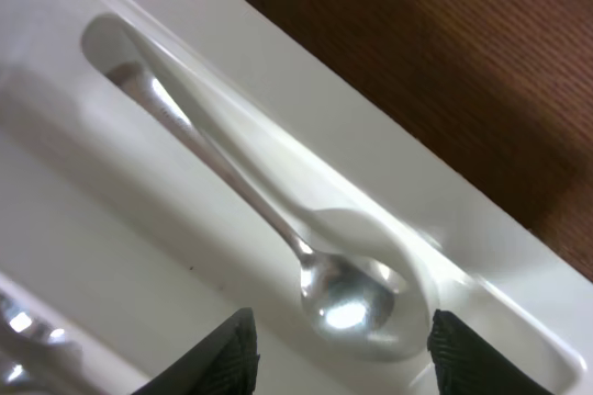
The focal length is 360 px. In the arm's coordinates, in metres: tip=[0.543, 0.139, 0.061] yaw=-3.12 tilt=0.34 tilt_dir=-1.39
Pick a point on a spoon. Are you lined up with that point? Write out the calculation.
Spoon: at (359, 307)
Spot straight below the gripper: (350, 265)
Error right in the picture ≈ 0.004 m
Error up in the picture ≈ -0.019 m
Picture right, in the arm's axes = (cos(yaw), sin(yaw)) = (cos(-3.12), sin(-3.12)) = (-1.000, -0.022)
Picture up, in the arm's axes = (-sin(yaw), cos(yaw)) = (0.022, -1.000)
Move = error right · picture right + error up · picture up = 0.004 · (-1.000, -0.022) + (-0.019) · (0.022, -1.000) = (-0.004, 0.019) m
Target = tip + move = (0.543, 0.139) + (-0.004, 0.019) = (0.539, 0.158) m
Length of the move = √((-0.004)² + 0.019²) = 0.019 m
Lined up (within 0.02 m)? 0.019 < 0.02, so yes
